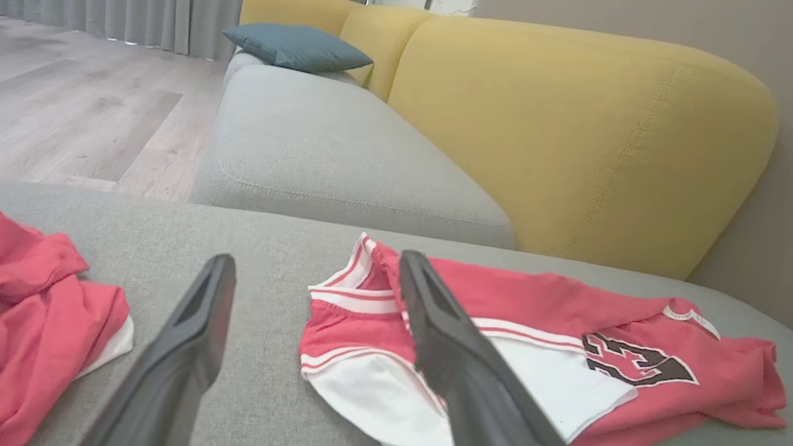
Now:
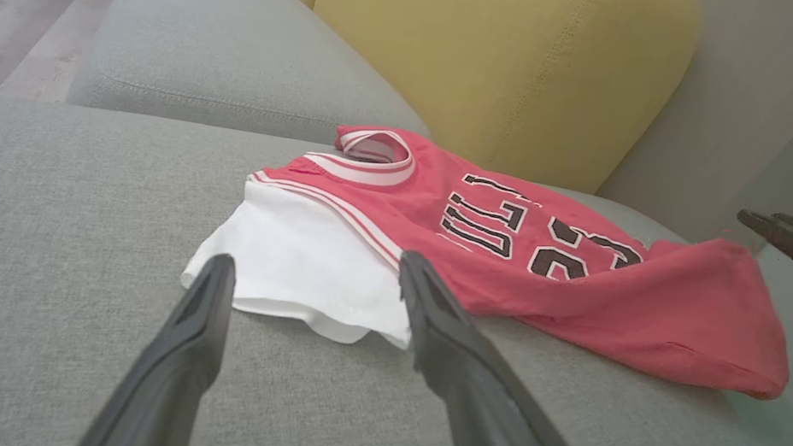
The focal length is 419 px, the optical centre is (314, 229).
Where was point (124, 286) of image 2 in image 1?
[280, 361]
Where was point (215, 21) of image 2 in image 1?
[310, 125]
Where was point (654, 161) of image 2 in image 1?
[749, 246]
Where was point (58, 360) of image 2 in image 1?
[244, 416]
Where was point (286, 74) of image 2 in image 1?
[374, 170]
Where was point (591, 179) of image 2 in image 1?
[681, 264]
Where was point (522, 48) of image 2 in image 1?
[596, 142]
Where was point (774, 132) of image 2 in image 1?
out of view
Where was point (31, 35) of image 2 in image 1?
[145, 131]
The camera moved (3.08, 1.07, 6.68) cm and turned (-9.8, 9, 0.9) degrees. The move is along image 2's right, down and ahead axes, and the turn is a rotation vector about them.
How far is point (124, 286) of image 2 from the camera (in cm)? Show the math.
Match in image 1: (280, 361)
Lens distortion: small
Corrected for the turn = (280, 361) rotated by (9.8, -9, -0.9) degrees = (216, 289)
Parallax in x = 216 - 124 = 92 px
Pixels from centre = 216 - 314 = -98 px
Depth = (focal length * move right - pixels from centre * move ahead) / parallax = (419 * 3.08 - (-98) * 6.68) / 92 = (1290.52 - (-654.64)) / 92 = 1945.16 / 92 = 21.1 cm
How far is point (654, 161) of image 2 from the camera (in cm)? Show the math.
Match in image 1: (749, 246)
Lens distortion: too large to triangulate
Estimated depth: about 71.6 cm
